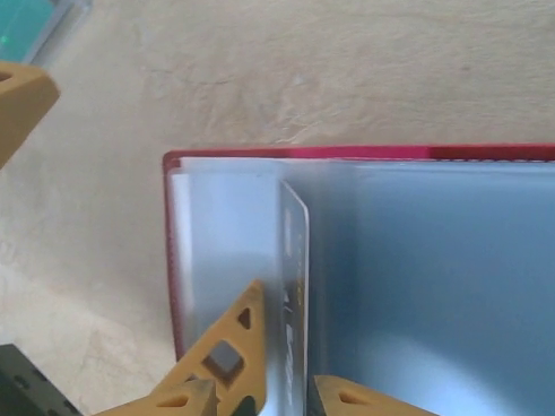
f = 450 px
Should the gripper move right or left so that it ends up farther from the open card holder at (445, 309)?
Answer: Left
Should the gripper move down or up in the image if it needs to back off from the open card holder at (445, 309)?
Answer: Down
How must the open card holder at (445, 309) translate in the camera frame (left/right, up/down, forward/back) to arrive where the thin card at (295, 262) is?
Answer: 1.3 inches left, 0.4 inches up, 0.9 inches forward
